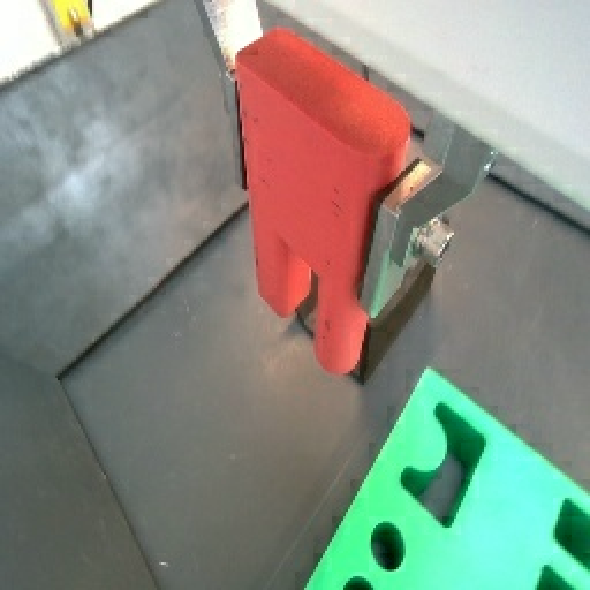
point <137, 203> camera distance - 40 cm
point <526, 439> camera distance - 31 cm
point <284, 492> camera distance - 30 cm
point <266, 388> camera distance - 35 cm
